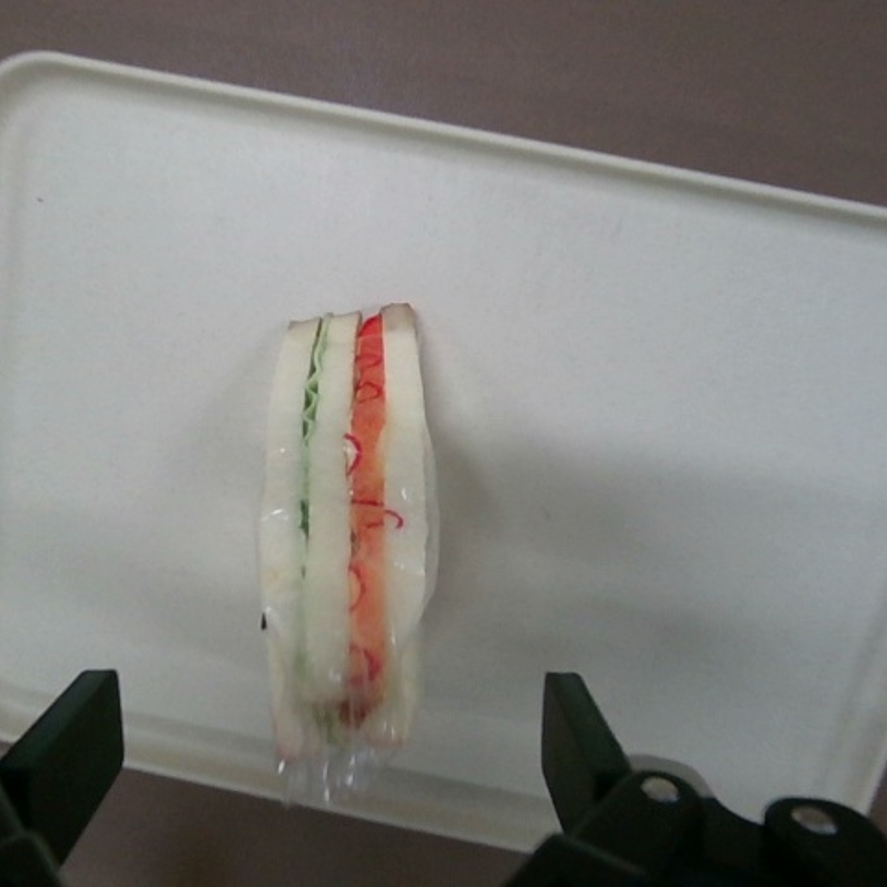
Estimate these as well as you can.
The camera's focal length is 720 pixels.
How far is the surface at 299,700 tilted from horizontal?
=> 20 degrees
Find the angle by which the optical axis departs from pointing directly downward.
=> 11 degrees
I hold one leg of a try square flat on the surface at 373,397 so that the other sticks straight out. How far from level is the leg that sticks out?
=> 41 degrees
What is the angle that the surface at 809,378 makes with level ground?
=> 0 degrees
